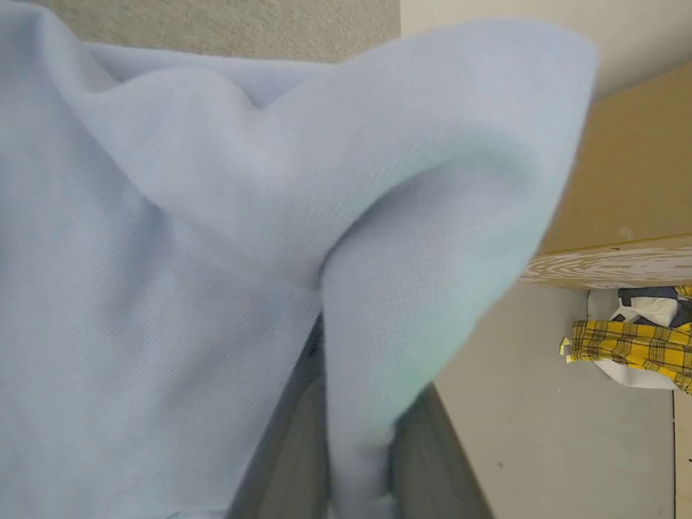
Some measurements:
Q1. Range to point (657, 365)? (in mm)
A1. 868 millimeters

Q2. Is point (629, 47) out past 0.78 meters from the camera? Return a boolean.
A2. False

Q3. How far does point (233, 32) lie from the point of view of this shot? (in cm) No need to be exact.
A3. 20 centimeters

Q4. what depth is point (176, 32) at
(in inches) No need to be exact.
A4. 7 inches

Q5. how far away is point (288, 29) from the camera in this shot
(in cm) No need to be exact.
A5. 22 centimeters

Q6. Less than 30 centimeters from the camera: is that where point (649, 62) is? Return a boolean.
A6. False

